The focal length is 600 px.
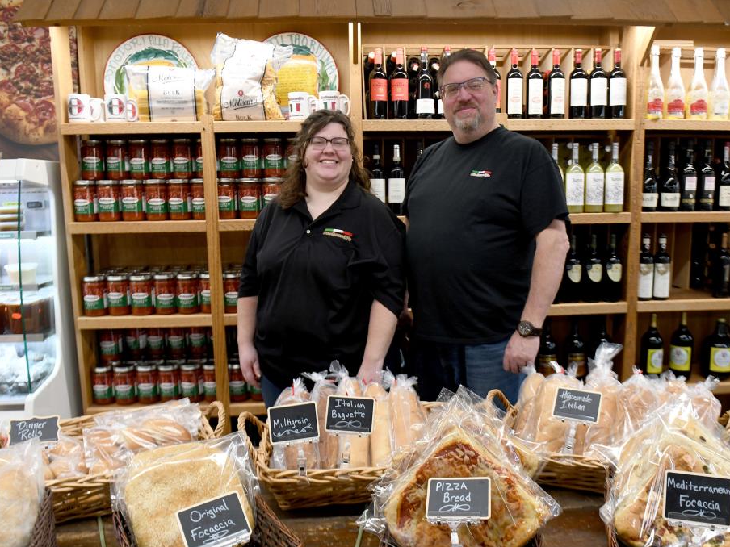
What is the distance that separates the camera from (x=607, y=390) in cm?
131

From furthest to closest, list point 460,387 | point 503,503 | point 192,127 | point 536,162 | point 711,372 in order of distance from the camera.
point 711,372, point 192,127, point 536,162, point 460,387, point 503,503

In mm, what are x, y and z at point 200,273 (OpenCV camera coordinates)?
(-771, 2, 2796)

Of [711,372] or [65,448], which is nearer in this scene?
[65,448]

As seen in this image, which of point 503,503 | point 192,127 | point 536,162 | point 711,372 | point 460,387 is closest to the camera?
point 503,503

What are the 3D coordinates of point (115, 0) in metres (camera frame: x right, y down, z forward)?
(-1.04, -1.14, 2.48)

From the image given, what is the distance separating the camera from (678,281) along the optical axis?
3365mm

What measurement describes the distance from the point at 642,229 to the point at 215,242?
7.31ft

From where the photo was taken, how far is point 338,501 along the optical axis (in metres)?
1.19

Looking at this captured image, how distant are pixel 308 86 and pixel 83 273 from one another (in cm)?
138

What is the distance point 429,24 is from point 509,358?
70.5 inches

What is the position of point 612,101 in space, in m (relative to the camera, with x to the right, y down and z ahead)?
(1.15, -0.80, 2.80)

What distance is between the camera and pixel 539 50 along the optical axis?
9.88 feet

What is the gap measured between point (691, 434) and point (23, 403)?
7.97 ft

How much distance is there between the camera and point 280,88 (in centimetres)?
274

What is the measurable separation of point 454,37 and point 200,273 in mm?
1712

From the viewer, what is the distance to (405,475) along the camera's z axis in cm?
100

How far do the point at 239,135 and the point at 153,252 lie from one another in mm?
786

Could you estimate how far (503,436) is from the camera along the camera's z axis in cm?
111

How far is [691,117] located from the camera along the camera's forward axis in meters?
2.95

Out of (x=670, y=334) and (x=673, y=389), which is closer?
(x=673, y=389)

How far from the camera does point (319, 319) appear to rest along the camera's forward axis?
1.86 m

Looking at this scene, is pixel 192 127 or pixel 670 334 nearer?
pixel 192 127
